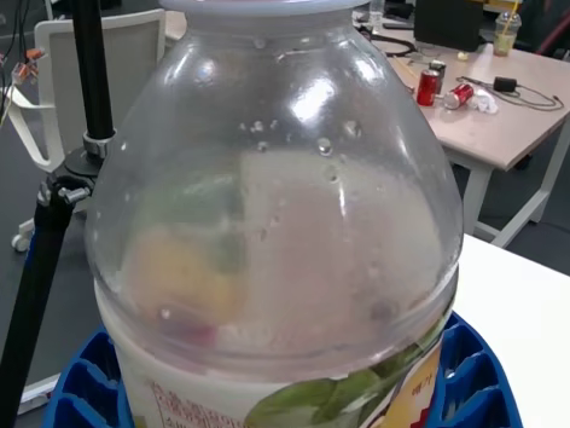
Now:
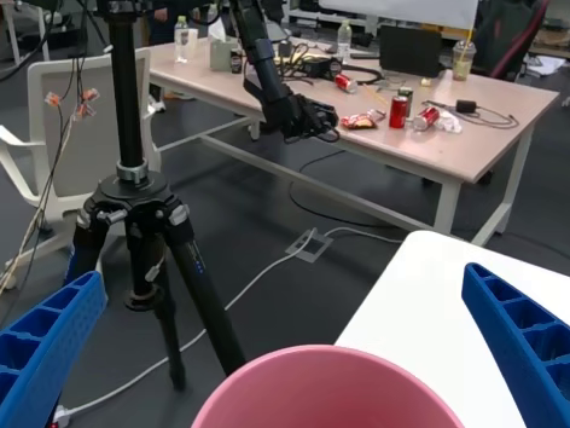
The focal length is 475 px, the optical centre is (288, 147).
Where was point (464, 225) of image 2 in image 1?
[494, 213]
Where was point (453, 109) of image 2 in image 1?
[490, 87]
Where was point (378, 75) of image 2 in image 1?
[411, 47]
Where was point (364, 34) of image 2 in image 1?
[404, 5]
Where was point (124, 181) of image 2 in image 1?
[91, 155]
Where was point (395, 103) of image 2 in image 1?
[424, 77]
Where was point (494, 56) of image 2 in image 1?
[542, 30]
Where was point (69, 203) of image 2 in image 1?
hidden
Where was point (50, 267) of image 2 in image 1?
hidden
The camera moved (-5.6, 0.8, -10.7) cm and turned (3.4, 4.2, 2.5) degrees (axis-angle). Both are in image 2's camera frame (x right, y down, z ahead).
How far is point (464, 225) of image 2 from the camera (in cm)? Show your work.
Match in image 1: (494, 213)
Lens distortion: small
Corrected for the turn = (494, 213) rotated by (-3.4, -4.2, -2.5) degrees = (459, 232)
Shift in y = 232 − 225 = 7 px, too small to triangulate
Depth ≈ 245.1 cm
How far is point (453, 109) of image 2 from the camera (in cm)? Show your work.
Match in image 1: (490, 87)
Lens distortion: small
Corrected for the turn = (490, 87) rotated by (-3.4, -4.2, -2.5) degrees = (447, 109)
Shift in x = 447 − 453 = -6 px, too small to triangulate
Depth ≈ 180.2 cm
